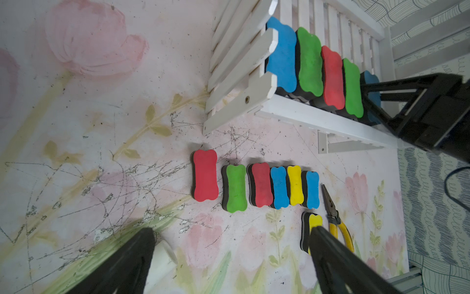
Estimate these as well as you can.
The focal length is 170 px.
Project the fingertip-to-red eraser located at 204,190 vector onto the approach axis: how long is it? -> 12.5 centimetres.
Which way should the end effector shift to line up with the red eraser located at 204,190, left or right? -> Should be left.
